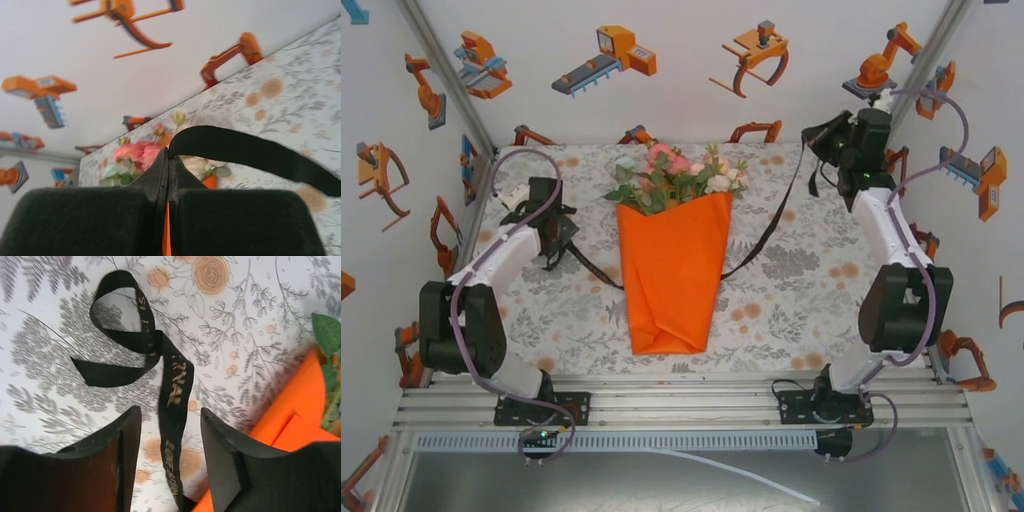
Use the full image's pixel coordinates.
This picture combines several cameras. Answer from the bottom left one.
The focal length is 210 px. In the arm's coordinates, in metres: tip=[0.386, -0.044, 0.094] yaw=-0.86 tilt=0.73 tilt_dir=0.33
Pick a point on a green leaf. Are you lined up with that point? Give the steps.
Green leaf: pixel (327, 330)
Spot straight below the gripper: (147, 387)
Offset right in the image ≈ 0.191 m
Offset up in the image ≈ 0.060 m
Image right, in the arm's axes = (cos(yaw), sin(yaw)) = (cos(-0.86), sin(-0.86)) = (0.652, -0.758)
Image up, in the arm's axes = (-sin(yaw), cos(yaw)) = (0.758, 0.652)
Move = offset right × image right + offset up × image up = 0.191 × (0.652, -0.758) + 0.060 × (0.758, 0.652) = (0.170, -0.106) m
Target = tip + move = (0.386, -0.044) + (0.170, -0.106) = (0.556, -0.150) m
Length of the move = √(0.170² + (-0.106)²) = 0.200 m
Lined up (within 0.02 m)? 0.200 ≥ 0.02, so no
